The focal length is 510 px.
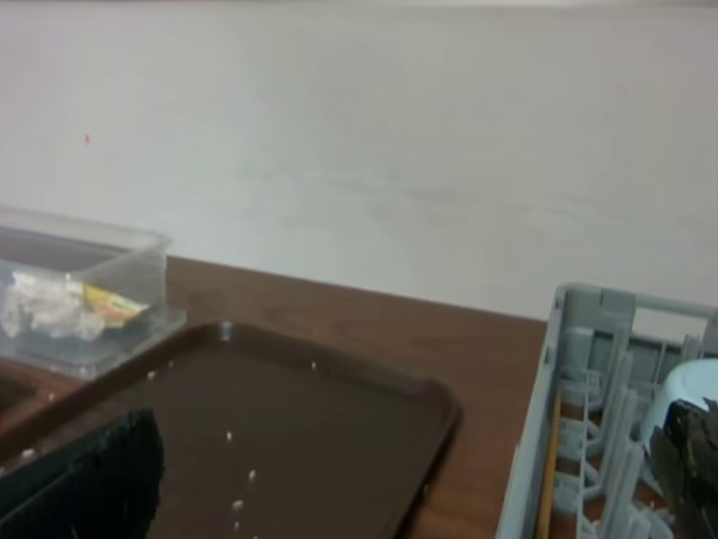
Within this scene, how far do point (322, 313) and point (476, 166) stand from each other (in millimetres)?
254

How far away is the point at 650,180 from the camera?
51.7 centimetres

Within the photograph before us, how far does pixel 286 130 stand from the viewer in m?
0.660

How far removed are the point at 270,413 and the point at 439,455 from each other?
14.6 cm

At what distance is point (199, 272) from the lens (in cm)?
73.0

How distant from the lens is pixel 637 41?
48.3 centimetres

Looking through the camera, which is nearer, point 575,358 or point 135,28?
point 575,358

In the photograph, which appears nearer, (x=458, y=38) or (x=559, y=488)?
(x=559, y=488)

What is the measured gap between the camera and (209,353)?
522 mm

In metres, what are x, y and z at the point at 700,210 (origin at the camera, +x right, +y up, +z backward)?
(0.363, 0.063, -0.507)

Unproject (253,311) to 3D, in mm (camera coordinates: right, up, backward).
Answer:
(-125, -51, -622)

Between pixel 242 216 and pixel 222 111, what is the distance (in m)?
0.143

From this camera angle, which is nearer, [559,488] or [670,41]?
[559,488]

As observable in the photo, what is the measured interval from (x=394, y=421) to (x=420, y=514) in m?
0.097

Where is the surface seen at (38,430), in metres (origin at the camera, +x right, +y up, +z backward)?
(-0.248, -0.125, -0.413)

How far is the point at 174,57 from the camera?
69.0cm

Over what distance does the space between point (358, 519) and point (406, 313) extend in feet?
1.039

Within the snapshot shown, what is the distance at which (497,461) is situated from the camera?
0.387 m

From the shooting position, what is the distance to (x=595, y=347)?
0.471 meters

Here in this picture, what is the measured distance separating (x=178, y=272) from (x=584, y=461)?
57.2 cm

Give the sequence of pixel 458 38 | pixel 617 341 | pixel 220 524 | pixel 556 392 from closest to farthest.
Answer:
pixel 220 524, pixel 556 392, pixel 617 341, pixel 458 38

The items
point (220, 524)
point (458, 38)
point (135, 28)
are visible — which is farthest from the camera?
point (135, 28)

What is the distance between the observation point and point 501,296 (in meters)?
0.622
